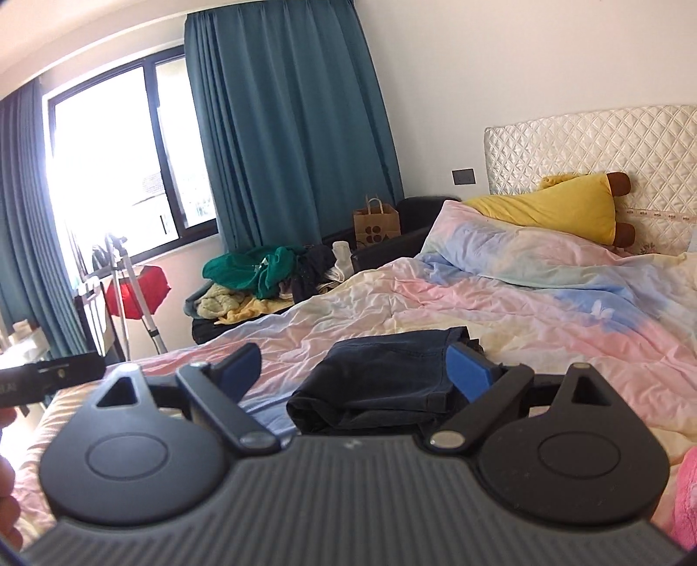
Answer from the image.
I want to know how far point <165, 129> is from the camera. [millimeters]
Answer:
I'd say 1763 millimeters.
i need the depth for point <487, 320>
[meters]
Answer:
The depth is 0.708 meters.
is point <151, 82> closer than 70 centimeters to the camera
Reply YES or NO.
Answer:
NO
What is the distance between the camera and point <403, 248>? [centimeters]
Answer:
Point <403, 248> sits about 151.2 centimeters away.
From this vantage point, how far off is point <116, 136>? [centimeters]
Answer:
164.2 centimeters or so.
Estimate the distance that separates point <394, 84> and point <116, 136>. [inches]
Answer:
Roughly 76.4 inches.
